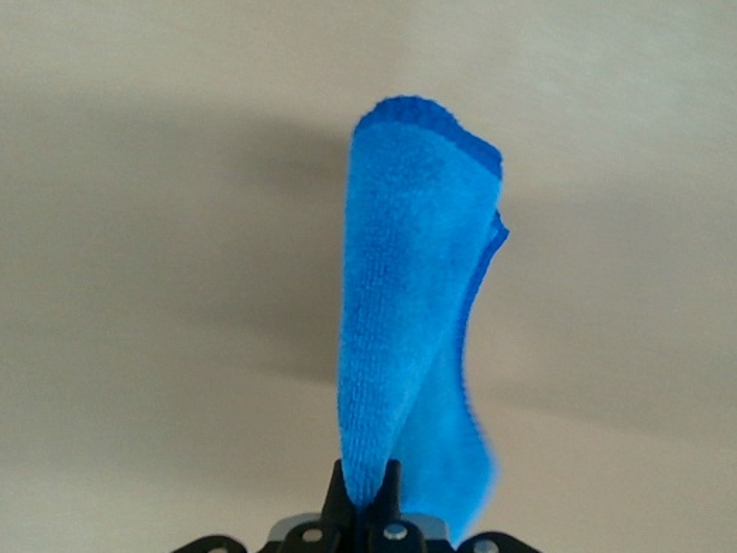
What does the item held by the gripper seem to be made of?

It seems to be made of soft, fuzzy fabric, like microfiber or terry.

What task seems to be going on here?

The gripper seems to be picking up or holding a blue cloth.

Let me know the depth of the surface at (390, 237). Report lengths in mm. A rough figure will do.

146 mm.

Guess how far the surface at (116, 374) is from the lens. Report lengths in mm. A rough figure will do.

389 mm.

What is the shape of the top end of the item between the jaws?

Rounded and sloping

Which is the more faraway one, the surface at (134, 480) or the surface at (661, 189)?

The surface at (134, 480).

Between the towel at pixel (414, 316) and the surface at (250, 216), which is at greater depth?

The surface at (250, 216).

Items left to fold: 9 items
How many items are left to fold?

There are 9 items left to fold.

